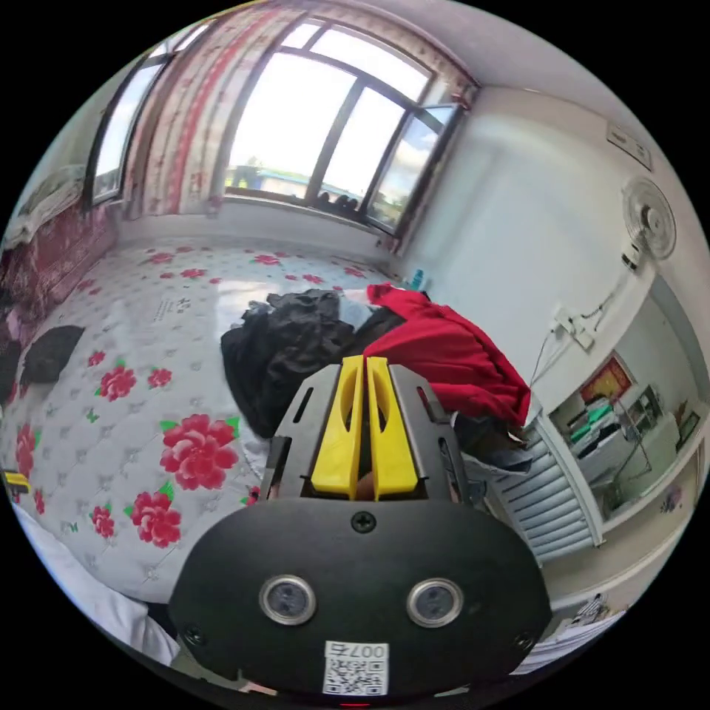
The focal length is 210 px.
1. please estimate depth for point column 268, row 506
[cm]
That's 4.6 cm.
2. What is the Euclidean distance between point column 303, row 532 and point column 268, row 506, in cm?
I get 1.3 cm.
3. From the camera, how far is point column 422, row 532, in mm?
The depth is 40 mm.
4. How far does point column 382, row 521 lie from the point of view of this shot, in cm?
It's roughly 4.4 cm from the lens.
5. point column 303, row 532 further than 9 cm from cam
no
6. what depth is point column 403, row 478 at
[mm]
59 mm, roughly.
